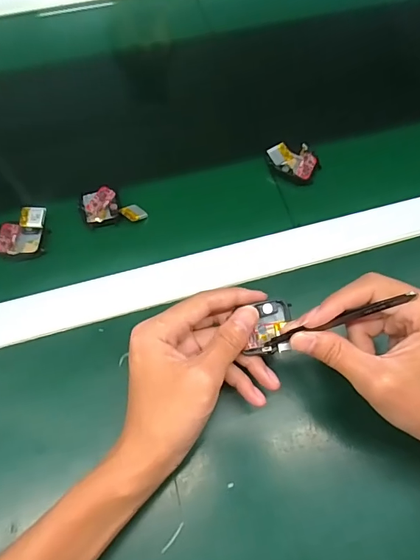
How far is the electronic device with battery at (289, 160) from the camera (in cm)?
43.1
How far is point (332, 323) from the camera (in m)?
0.271
